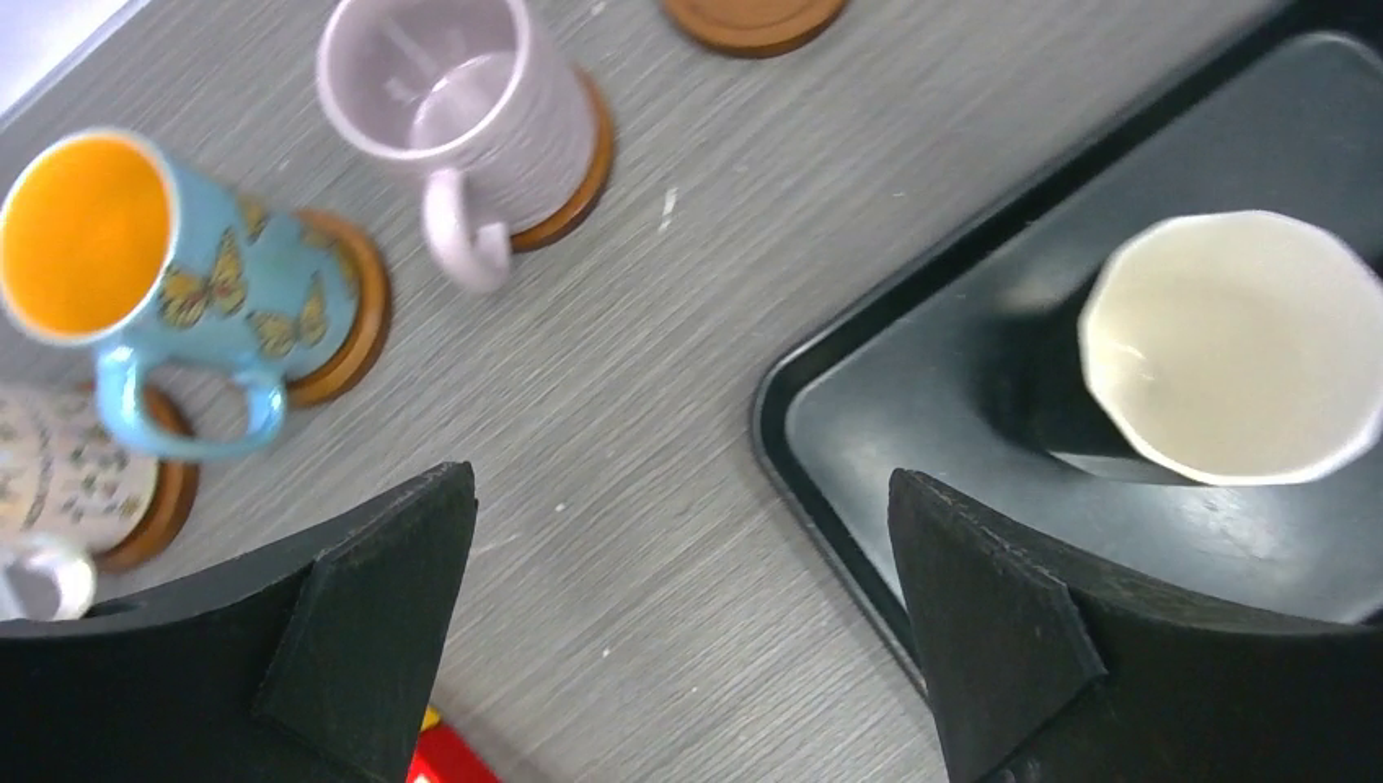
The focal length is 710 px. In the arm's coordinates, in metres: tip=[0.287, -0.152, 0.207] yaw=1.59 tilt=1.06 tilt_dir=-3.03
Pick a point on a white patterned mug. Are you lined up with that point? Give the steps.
White patterned mug: pixel (51, 465)
Where the gripper would land if lowered straight down: (756, 504)
Offset right in the image ≈ -0.319 m
Offset up in the image ≈ 0.019 m
Image right, in the arm's axes = (cos(yaw), sin(yaw)) = (cos(1.59), sin(1.59)) = (-0.019, 1.000)
Image up, in the arm's axes = (-sin(yaw), cos(yaw)) = (-1.000, -0.019)
Move = offset right * image right + offset up * image up = -0.319 * (-0.019, 1.000) + 0.019 * (-1.000, -0.019) = (-0.013, -0.319) m
New position = tip + move = (0.287, -0.152) + (-0.013, -0.319) = (0.274, -0.471) m
Distance to move = sqrt((-0.013)^2 + (-0.319)^2) = 0.319 m
Lined up (within 0.02 m)? 0.319 >= 0.02, so no
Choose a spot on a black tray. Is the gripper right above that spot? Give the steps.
Black tray: pixel (850, 442)
Where the gripper would land if lowered straight down: (756, 504)
Offset right in the image ≈ 0.045 m
Offset up in the image ≈ 0.028 m
Image right, in the arm's axes = (cos(yaw), sin(yaw)) = (cos(1.59), sin(1.59)) = (-0.019, 1.000)
Image up, in the arm's axes = (-sin(yaw), cos(yaw)) = (-1.000, -0.019)
Move = offset right * image right + offset up * image up = 0.045 * (-0.019, 1.000) + 0.028 * (-1.000, -0.019) = (-0.029, 0.044) m
New position = tip + move = (0.287, -0.152) + (-0.029, 0.044) = (0.258, -0.108) m
Distance to move = sqrt((-0.029)^2 + 0.044^2) = 0.053 m
Lined up (within 0.02 m)? 0.053 >= 0.02, so no
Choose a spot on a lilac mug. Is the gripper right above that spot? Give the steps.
Lilac mug: pixel (463, 106)
Where the gripper would land if lowered straight down: (756, 504)
Offset right in the image ≈ -0.148 m
Offset up in the image ≈ 0.210 m
Image right, in the arm's axes = (cos(yaw), sin(yaw)) = (cos(1.59), sin(1.59)) = (-0.019, 1.000)
Image up, in the arm's axes = (-sin(yaw), cos(yaw)) = (-1.000, -0.019)
Move = offset right * image right + offset up * image up = -0.148 * (-0.019, 1.000) + 0.210 * (-1.000, -0.019) = (-0.207, -0.152) m
New position = tip + move = (0.287, -0.152) + (-0.207, -0.152) = (0.080, -0.304) m
Distance to move = sqrt((-0.207)^2 + (-0.152)^2) = 0.257 m
Lined up (within 0.02 m)? 0.257 >= 0.02, so no
